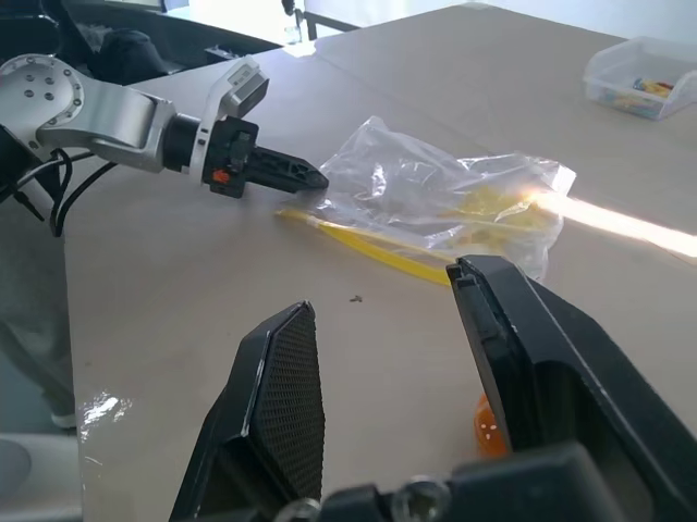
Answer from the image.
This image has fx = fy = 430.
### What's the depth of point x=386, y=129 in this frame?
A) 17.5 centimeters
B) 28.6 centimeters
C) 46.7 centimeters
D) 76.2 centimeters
C

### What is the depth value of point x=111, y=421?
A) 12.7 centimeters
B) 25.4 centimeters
B

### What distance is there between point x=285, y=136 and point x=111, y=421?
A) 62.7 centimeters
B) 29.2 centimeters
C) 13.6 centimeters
B

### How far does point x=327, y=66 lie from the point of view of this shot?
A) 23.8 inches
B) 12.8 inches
A

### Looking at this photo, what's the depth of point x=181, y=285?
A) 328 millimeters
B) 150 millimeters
A

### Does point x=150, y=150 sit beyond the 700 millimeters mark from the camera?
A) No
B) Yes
A

